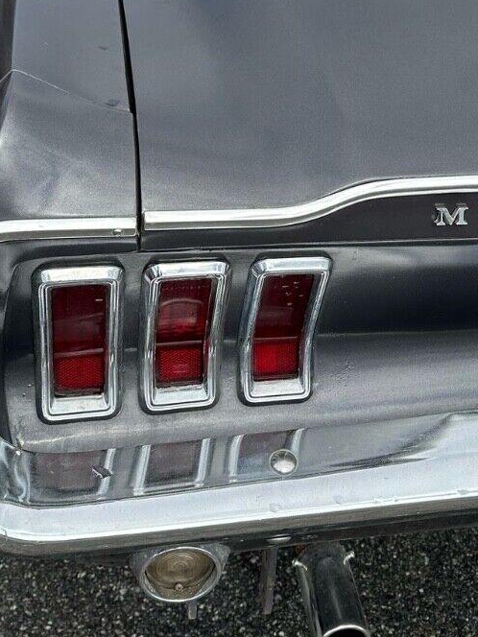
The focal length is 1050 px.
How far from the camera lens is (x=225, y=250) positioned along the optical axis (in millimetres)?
1300

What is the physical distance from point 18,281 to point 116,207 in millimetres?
156

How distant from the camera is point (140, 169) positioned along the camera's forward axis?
1.28 m

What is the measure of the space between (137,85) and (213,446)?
0.48 metres

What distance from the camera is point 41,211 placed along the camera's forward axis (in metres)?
1.25

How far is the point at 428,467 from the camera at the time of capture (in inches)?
53.9

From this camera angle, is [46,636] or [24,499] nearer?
[24,499]

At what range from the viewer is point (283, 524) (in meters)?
1.34

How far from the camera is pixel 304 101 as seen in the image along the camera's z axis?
1.36m

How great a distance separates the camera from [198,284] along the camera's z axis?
132 centimetres

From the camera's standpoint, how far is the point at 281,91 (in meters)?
1.37

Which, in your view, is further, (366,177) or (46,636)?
(46,636)

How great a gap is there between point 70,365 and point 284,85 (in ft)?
1.48

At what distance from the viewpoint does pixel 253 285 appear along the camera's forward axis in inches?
52.4

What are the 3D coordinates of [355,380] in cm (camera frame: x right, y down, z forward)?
(16, 8, 143)

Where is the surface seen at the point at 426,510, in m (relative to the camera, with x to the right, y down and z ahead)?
(0.24, 0.24, 1.36)

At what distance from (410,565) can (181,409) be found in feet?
2.93

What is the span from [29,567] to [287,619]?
18.8 inches

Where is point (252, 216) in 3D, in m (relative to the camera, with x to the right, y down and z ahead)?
(0.02, -0.12, 1.26)

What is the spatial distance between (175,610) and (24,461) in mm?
716
